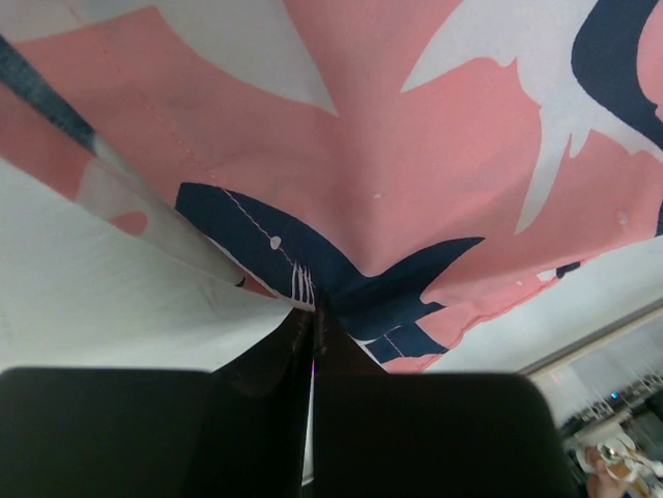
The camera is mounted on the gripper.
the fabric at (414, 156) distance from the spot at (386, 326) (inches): 3
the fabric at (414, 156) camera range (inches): 5
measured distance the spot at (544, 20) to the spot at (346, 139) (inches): 2
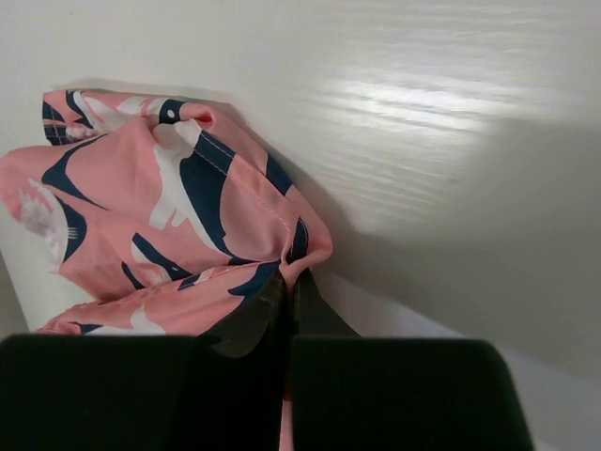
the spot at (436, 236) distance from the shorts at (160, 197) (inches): 5
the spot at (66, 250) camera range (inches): 9
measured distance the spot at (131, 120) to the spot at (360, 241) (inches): 5
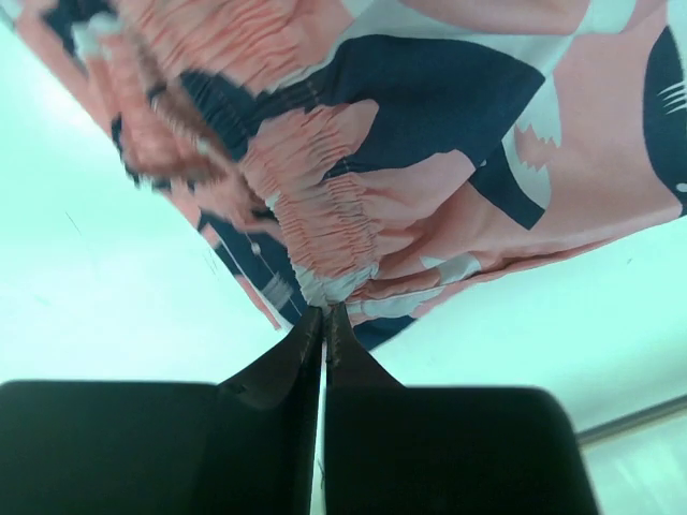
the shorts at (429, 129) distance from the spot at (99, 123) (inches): 5
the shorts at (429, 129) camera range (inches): 6
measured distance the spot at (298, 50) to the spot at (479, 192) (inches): 3
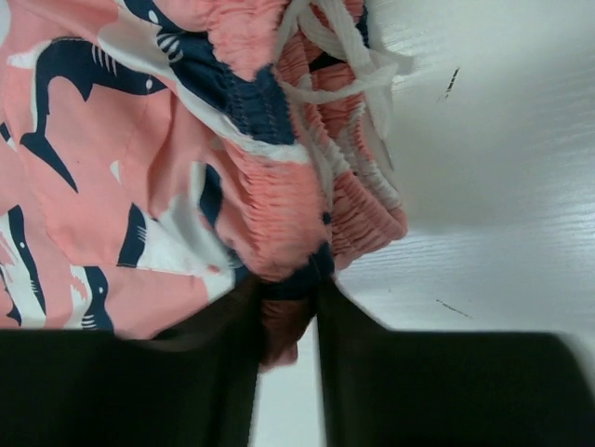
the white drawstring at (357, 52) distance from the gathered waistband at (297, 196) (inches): 2
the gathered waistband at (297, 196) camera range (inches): 5
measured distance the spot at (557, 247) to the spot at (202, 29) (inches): 6
